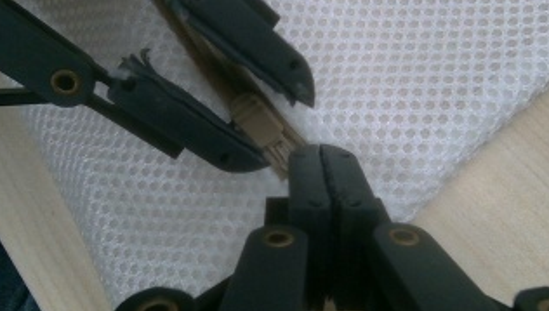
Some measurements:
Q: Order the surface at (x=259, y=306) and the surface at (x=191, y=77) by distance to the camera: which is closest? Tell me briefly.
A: Should be the surface at (x=259, y=306).
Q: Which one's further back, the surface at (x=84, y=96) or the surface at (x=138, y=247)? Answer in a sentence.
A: The surface at (x=138, y=247) is farther.
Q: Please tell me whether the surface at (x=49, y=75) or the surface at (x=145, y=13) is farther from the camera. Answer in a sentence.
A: The surface at (x=145, y=13) is the more distant one.
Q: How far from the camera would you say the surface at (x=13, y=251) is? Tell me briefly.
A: Close to 12.8 cm.
